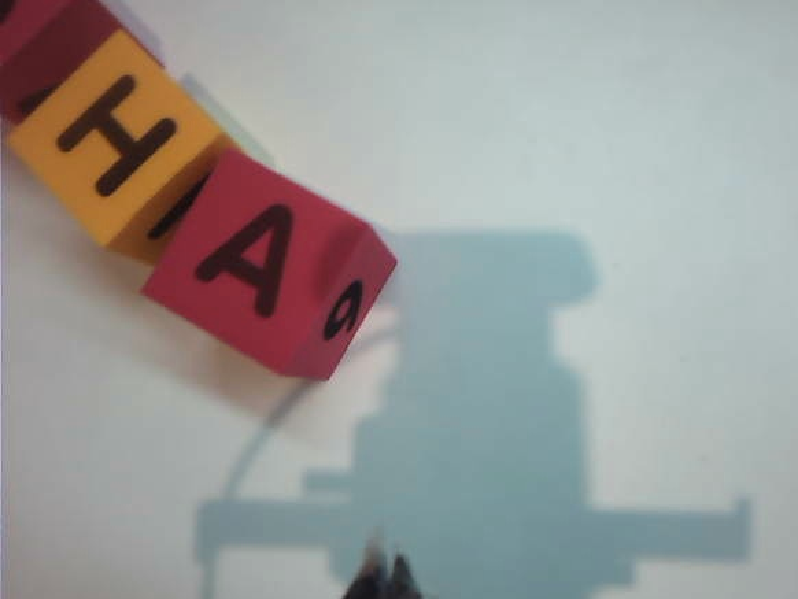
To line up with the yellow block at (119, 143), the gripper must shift left.
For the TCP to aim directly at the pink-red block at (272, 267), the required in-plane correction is 0.044 meters to the left and 0.002 meters up.
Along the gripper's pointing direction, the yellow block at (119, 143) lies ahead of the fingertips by 0.126 meters.
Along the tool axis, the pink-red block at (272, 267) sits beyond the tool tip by 0.100 meters.
